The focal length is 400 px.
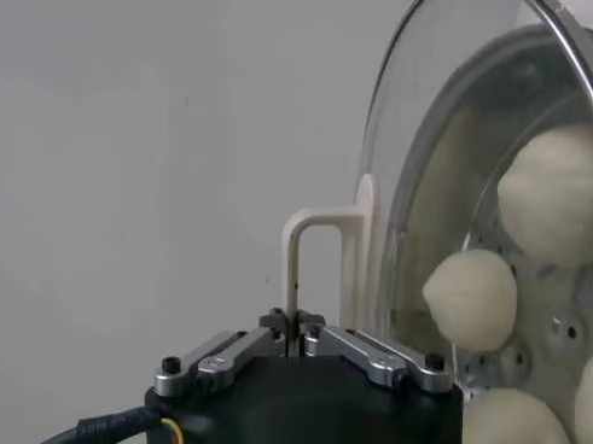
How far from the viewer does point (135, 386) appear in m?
0.561

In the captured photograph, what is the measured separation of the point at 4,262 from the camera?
0.538 metres

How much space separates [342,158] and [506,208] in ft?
0.963

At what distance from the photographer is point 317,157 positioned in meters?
0.534

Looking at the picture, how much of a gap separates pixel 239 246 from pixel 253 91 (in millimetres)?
208

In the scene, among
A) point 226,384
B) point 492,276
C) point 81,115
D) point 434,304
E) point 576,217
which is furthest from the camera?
point 81,115

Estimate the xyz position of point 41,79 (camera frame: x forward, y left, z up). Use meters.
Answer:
(0.507, 0.342, 0.192)

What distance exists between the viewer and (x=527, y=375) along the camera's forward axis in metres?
0.271

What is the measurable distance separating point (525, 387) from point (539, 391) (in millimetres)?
12

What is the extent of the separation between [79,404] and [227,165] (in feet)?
1.376

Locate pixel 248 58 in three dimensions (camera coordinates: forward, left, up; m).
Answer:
(0.513, 0.064, 0.212)

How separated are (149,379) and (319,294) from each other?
27.7cm

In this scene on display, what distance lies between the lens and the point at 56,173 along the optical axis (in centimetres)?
52.5

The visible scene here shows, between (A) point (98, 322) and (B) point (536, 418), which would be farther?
(A) point (98, 322)

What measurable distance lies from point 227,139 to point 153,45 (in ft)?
0.509

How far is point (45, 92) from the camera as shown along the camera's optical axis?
510 mm

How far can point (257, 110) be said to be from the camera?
0.521 meters

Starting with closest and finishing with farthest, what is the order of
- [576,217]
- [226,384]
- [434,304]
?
[226,384] < [576,217] < [434,304]

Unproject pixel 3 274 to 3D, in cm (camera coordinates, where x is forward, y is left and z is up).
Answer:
(54.0, 42.4, -7.6)

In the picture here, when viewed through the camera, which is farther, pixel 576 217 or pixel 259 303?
pixel 259 303

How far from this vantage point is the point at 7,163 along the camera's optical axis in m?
0.521

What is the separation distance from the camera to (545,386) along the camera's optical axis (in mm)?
255
